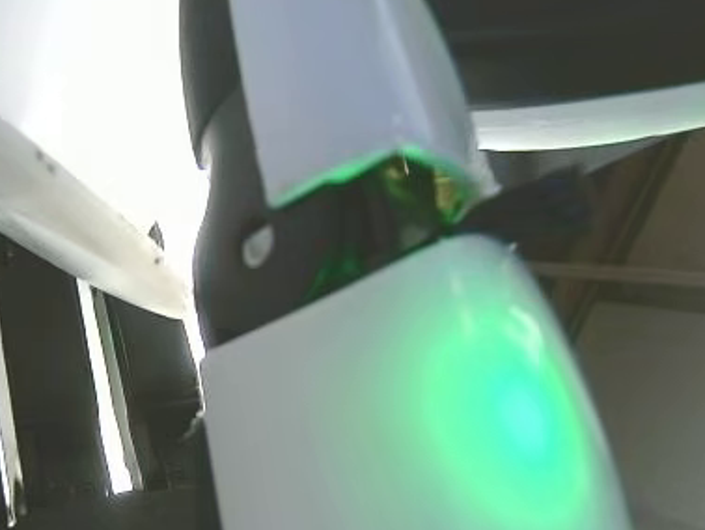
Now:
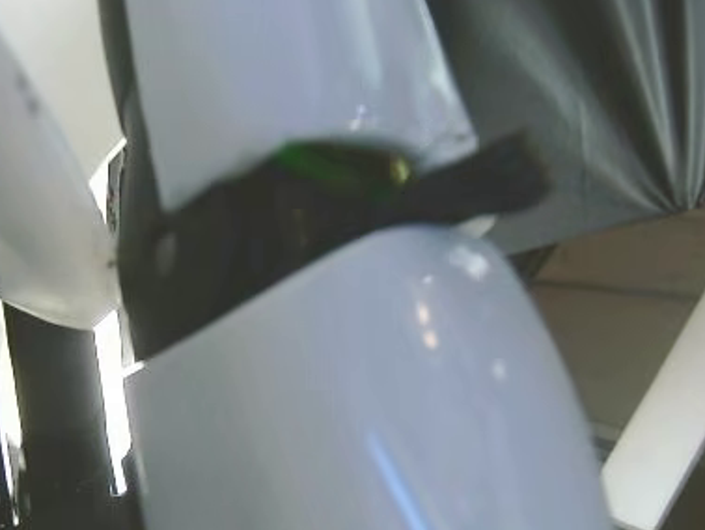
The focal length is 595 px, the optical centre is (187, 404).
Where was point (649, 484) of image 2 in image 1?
out of view
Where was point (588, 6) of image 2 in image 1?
out of view
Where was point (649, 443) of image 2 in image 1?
out of view
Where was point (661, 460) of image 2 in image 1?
out of view
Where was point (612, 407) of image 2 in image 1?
out of view
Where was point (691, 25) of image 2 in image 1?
out of view
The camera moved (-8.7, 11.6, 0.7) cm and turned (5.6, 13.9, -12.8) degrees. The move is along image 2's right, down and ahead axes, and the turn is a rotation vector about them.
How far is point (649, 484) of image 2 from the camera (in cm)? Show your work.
Same point in image 1: out of view, so can't triangulate
Depth by eye ~ 157.7 cm
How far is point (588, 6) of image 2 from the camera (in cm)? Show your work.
Same point in image 1: out of view, so can't triangulate
Depth by eye ~ 74.9 cm
